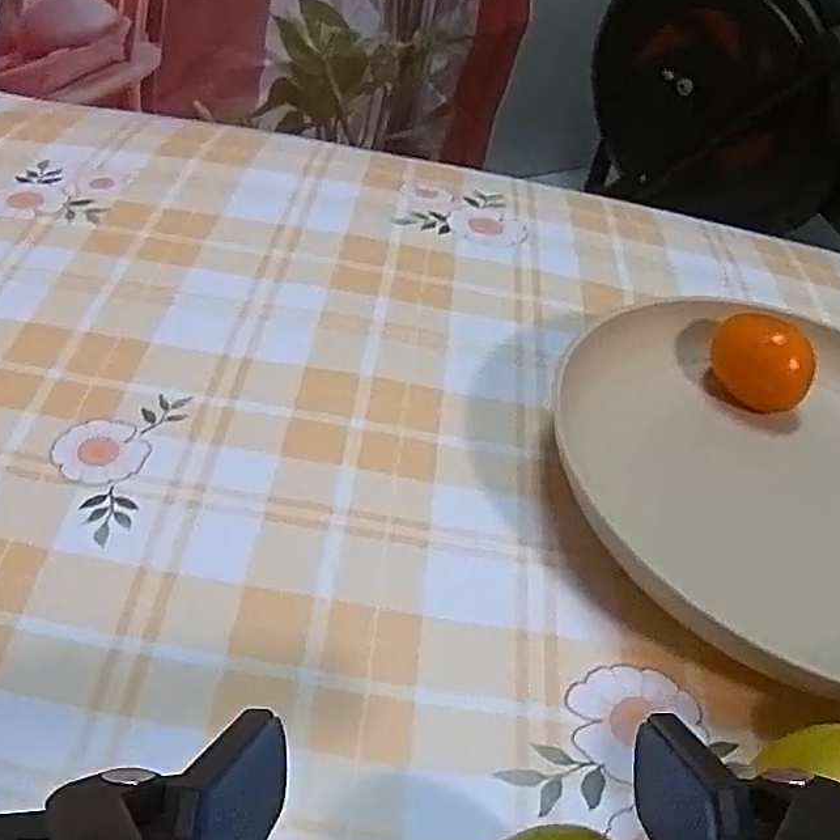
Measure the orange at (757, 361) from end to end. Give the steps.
Real size ≈ 4.1 cm
Edges: (710, 349), (814, 377)
Size in pixels = √((814 - 710)² + (377 - 349)²) = 108 px
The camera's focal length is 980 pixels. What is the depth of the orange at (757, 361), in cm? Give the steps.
Distance from the camera = focal length × real size / size in pixels = 980 × 4.1 / 108 = 37.2 cm
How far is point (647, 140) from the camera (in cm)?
145.0
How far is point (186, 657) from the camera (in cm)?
23.9
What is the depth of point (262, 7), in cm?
72.9
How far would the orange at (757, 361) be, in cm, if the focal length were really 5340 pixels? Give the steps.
Distance from the camera = focal length × real size / size in pixels = 5340 × 4.1 / 108 = 202.7 cm
